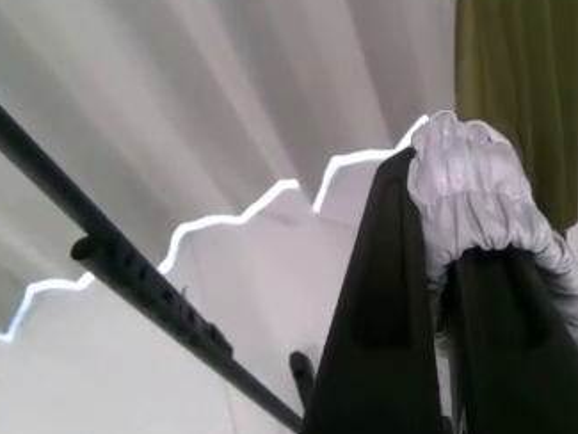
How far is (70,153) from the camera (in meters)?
1.211

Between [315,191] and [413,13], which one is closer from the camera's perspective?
[413,13]

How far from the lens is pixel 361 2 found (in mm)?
1108

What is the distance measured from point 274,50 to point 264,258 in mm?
493

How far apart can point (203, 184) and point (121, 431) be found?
1.816ft

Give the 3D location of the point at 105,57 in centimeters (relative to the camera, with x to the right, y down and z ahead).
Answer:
(-32.6, -29.1, 108.5)

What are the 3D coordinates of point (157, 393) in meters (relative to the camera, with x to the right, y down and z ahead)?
(-0.266, 0.371, 1.275)

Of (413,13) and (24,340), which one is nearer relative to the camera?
(413,13)

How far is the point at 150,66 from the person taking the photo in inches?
44.31

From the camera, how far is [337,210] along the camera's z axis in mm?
1393

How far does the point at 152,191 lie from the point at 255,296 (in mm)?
342

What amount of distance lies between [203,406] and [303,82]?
0.705 metres

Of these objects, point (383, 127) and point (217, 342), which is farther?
point (383, 127)

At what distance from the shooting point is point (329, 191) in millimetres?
1436

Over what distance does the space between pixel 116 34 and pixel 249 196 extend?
538 mm

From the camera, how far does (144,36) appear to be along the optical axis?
1068 mm

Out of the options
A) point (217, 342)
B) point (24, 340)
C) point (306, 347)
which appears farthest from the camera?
point (24, 340)

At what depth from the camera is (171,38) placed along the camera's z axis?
108.7 cm

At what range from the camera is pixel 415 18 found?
117.3 centimetres

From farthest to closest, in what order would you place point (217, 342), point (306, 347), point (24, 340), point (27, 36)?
1. point (24, 340)
2. point (306, 347)
3. point (27, 36)
4. point (217, 342)

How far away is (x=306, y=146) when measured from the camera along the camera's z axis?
135.1 cm

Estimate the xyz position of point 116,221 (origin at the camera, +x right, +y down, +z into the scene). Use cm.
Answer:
(-37.4, 0.8, 135.0)

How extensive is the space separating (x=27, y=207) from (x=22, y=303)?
13.08 inches
